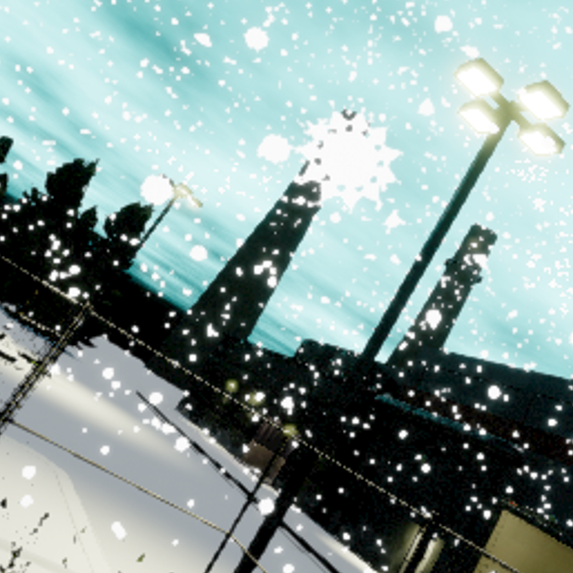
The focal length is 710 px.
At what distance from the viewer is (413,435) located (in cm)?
3788

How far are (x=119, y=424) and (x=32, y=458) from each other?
17231 millimetres

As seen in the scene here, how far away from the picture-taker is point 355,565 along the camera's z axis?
3048 cm

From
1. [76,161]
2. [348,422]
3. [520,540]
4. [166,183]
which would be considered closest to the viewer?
[166,183]

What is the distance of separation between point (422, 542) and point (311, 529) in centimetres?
2723

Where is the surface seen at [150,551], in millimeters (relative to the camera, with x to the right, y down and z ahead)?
(-2442, 5016, 15130)

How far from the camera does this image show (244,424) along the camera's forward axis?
54798 mm

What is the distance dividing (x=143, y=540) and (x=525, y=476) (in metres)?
19.4

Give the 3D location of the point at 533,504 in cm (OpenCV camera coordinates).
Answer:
(1018, 871, 2879)

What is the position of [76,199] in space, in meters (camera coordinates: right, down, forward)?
(-16.72, -7.60, 62.07)

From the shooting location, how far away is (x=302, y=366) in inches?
2063

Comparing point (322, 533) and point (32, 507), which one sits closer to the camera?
point (32, 507)

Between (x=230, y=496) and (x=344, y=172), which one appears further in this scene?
(x=230, y=496)

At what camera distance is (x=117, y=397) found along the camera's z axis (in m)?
45.0

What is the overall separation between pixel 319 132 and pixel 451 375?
38.1 metres

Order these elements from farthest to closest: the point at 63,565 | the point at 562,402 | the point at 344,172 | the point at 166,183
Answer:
the point at 562,402 → the point at 63,565 → the point at 166,183 → the point at 344,172

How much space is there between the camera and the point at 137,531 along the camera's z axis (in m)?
16.1

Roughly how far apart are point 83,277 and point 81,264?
1521mm

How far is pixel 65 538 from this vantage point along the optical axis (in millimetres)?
11779

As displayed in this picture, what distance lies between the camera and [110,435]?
27.7m

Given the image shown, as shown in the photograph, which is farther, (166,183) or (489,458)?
(489,458)

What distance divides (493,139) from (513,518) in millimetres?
6862

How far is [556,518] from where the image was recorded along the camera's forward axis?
90.0ft
